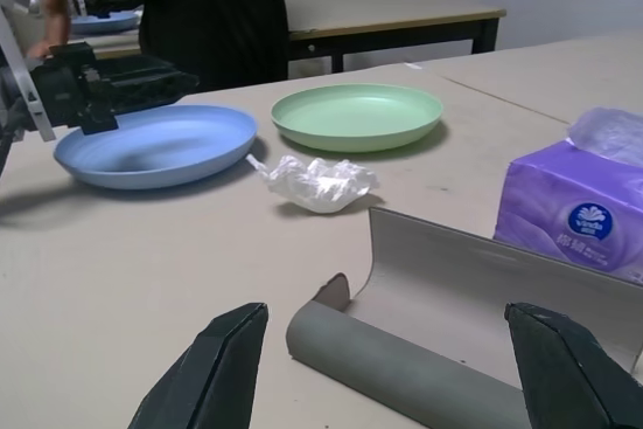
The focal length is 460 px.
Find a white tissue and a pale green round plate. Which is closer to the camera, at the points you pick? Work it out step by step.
White tissue: pixel (320, 187), depth: about 35.5 cm
Pale green round plate: pixel (349, 117), depth: about 54.1 cm
Comparison: 35.5 < 54.1
Closer to the camera: white tissue
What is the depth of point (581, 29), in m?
1.436
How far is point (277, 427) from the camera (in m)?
0.206
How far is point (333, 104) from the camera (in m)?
0.577
